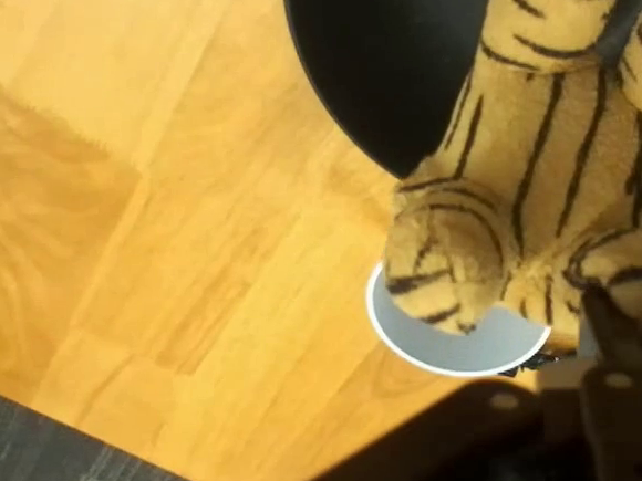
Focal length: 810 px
the spot at pixel [137, 478] depth (cm) = 192.5
the spot at pixel [179, 431] depth (cm) = 56.1
the bowl at pixel [384, 2] distance from viewpoint (cm) = 32.7
range to the toy at pixel [586, 153] (cm) = 16.1
depth of the spot at pixel [627, 189] (cm) = 15.9
range the spot at pixel [580, 89] to the bowl at pixel [384, 2] (cm) = 17.8
more distant of the spot at pixel [149, 58] / the spot at pixel [580, 89] = spot at pixel [149, 58]
the spot at pixel [50, 83] to the toy at pixel [586, 153] straight line (cm) = 32.0
